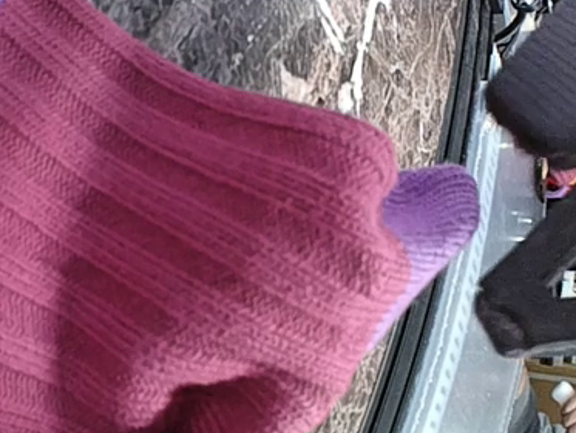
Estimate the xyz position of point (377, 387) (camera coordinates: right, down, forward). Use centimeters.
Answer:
(4.2, 7.6, 23.1)

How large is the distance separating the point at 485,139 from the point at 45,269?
34.0cm

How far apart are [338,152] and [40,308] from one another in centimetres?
5.6

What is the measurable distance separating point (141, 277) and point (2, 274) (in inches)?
0.90

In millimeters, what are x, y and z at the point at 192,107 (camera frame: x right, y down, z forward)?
(-17, -20, 95)

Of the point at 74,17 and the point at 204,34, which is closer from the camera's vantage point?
the point at 74,17

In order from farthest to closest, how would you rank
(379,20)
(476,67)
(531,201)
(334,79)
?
(531,201)
(476,67)
(379,20)
(334,79)

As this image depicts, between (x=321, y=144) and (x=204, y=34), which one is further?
(x=204, y=34)

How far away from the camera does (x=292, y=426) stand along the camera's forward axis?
0.269ft

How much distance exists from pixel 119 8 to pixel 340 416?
0.168 meters

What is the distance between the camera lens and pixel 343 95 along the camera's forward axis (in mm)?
186

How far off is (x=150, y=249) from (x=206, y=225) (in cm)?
1.0

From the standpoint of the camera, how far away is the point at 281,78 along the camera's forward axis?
153 mm

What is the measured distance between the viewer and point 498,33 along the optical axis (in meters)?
0.431

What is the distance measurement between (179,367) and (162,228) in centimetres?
2.3

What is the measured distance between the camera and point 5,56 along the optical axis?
0.074m

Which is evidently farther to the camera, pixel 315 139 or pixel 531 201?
pixel 531 201

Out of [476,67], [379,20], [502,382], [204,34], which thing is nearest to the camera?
[204,34]

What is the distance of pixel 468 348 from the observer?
1.185 feet

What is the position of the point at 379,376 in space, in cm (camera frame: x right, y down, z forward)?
(4.2, 7.1, 23.0)

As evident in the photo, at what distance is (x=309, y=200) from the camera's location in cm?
8.3

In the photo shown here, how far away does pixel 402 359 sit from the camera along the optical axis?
253mm

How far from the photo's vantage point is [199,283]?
81mm
